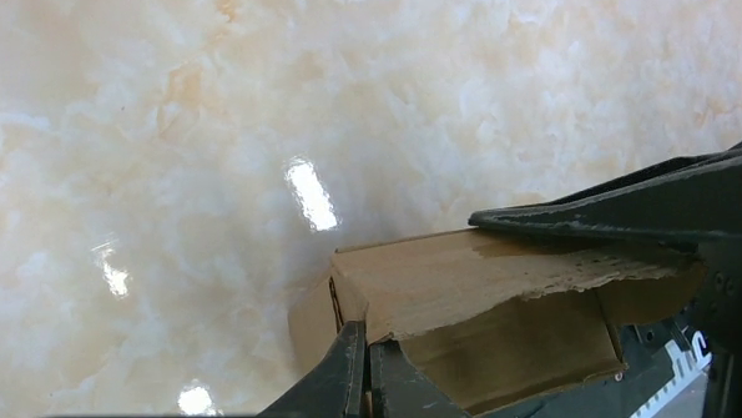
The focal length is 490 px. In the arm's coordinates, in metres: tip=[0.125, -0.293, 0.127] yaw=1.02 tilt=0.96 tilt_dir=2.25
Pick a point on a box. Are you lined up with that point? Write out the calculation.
Box: at (510, 320)
Going straight down, the gripper lands at: (318, 321)
Error right in the picture ≈ 0.064 m
Error up in the picture ≈ 0.002 m
Picture right, in the arm's axes = (cos(yaw), sin(yaw)) = (cos(1.02), sin(1.02)) = (0.523, 0.852)
Picture up, in the arm's axes = (-sin(yaw), cos(yaw)) = (-0.852, 0.523)
Move = error right × picture right + error up × picture up = 0.064 × (0.523, 0.852) + 0.002 × (-0.852, 0.523) = (0.032, 0.056) m
Target = tip + move = (0.125, -0.293) + (0.032, 0.056) = (0.157, -0.237) m
Length of the move = √(0.032² + 0.056²) = 0.064 m
Lined up (within 0.02 m)? 0.064 ≥ 0.02, so no
